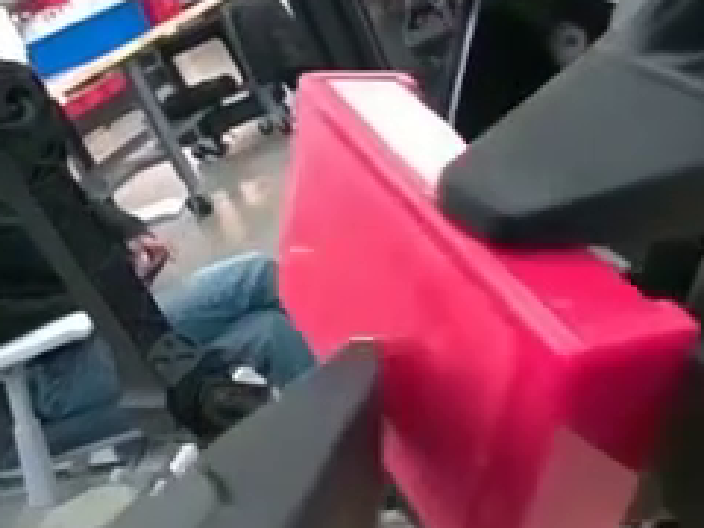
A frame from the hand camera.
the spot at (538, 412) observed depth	86 millimetres
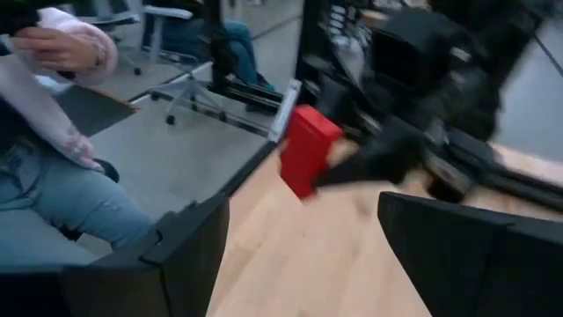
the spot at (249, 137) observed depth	2055 millimetres
